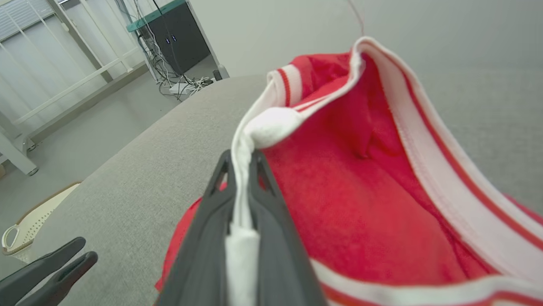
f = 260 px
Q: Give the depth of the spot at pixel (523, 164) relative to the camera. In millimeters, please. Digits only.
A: 193
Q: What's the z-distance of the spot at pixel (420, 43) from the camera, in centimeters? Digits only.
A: 56.2
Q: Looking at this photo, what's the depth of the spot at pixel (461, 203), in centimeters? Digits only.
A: 15.0
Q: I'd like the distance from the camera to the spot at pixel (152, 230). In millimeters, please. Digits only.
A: 258
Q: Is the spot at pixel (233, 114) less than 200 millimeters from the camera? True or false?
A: false
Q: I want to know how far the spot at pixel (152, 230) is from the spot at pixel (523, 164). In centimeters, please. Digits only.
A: 31.6
